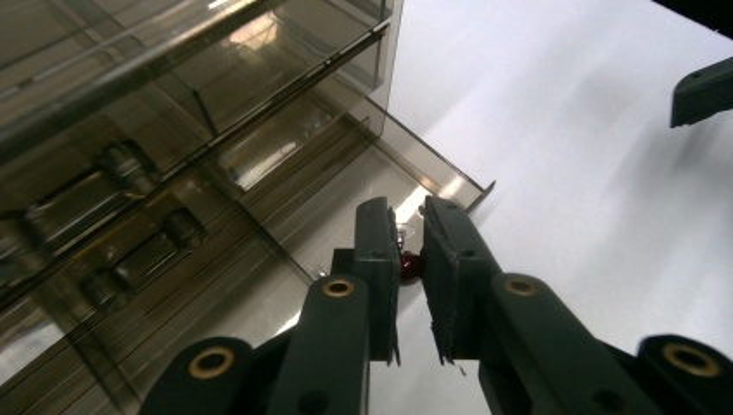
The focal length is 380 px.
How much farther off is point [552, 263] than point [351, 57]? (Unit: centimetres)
3.9cm.
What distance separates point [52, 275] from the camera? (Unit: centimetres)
9.1cm.
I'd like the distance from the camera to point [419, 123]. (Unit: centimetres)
20.7cm.
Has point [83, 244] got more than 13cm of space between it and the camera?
No.
